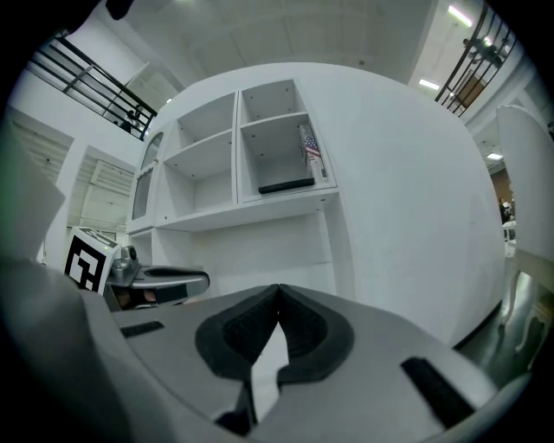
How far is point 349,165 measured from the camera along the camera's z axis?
553mm

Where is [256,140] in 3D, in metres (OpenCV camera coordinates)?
(-0.095, -0.340, 0.496)

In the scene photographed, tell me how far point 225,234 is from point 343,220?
559 millimetres

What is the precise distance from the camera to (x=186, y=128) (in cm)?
60.6

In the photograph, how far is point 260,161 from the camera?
0.636 metres

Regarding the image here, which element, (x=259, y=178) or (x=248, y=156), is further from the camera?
(x=259, y=178)

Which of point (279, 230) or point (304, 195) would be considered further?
point (279, 230)

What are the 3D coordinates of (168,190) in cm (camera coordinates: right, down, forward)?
(-53.3, -14.6, 51.0)

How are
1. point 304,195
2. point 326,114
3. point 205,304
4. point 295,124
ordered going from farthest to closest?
1. point 326,114
2. point 295,124
3. point 304,195
4. point 205,304

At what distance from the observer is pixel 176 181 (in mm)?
560

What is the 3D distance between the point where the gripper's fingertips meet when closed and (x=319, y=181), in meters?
0.330

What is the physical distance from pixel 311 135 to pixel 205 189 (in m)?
0.627

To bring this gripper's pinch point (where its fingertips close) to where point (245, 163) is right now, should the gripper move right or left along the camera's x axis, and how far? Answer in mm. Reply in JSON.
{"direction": "left", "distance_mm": 113}

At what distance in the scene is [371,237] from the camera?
504mm

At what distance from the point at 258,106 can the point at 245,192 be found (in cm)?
57.5

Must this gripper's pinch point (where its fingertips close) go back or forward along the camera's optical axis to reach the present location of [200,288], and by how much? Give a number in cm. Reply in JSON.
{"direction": "forward", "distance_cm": 4.4}

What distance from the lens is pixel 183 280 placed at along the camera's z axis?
0.444ft

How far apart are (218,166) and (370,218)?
0.792 meters

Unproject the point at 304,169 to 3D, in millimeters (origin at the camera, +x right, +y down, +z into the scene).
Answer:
(121, -251, 600)

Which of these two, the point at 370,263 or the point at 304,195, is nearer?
the point at 304,195

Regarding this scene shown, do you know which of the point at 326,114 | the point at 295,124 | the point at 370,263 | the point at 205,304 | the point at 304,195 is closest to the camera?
the point at 205,304

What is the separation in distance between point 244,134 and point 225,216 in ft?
1.086

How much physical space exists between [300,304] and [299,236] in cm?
52.4

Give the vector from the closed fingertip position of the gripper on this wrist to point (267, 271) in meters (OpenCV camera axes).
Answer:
(-0.050, 0.185, 0.487)

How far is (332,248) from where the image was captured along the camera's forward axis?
0.495m

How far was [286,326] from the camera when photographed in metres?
0.090

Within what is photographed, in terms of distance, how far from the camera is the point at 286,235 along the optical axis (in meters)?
0.603
